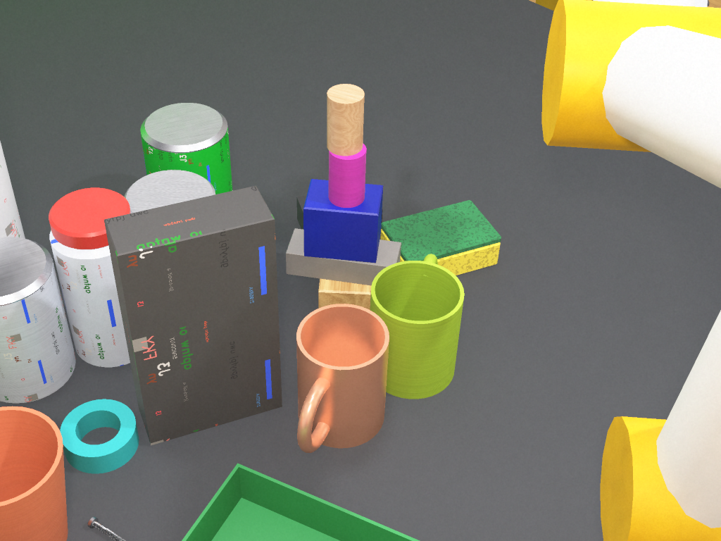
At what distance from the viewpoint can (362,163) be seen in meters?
0.769

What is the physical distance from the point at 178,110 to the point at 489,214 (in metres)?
0.305

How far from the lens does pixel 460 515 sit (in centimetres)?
69.7

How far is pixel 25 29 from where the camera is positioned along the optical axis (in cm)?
119.5

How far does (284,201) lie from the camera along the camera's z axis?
95.8 centimetres

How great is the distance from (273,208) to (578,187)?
30.1 cm

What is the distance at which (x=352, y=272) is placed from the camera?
32.62 inches

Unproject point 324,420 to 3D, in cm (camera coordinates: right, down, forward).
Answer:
(-2.6, 10.8, 72.0)

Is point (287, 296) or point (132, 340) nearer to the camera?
point (132, 340)

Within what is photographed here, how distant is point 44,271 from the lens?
0.712m

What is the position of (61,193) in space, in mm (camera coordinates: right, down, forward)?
(-286, -74, 958)

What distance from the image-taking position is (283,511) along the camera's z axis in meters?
0.685

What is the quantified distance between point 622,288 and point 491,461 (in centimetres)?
23.3

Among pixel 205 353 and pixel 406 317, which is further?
pixel 406 317

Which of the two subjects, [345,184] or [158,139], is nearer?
[345,184]

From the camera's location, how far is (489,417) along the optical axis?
76.3 cm

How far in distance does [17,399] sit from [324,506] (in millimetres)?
259
